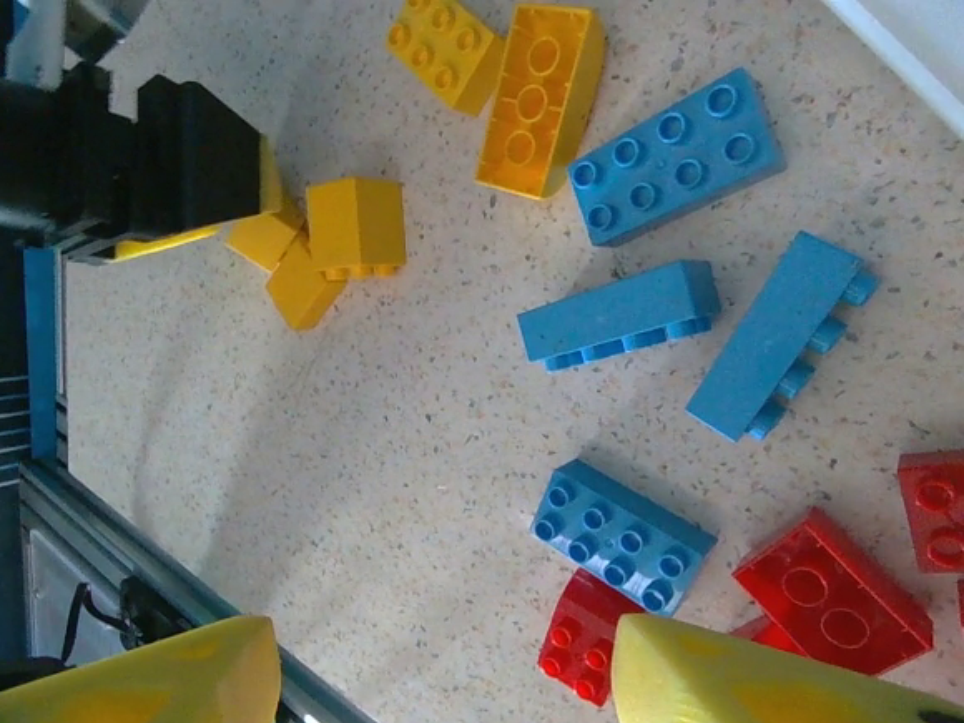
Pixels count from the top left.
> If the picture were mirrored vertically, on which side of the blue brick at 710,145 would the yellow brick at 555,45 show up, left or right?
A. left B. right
A. left
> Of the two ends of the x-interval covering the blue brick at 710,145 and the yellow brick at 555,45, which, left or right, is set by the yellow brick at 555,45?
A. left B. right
A. left
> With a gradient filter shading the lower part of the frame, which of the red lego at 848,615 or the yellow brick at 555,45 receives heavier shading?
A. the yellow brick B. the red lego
B. the red lego
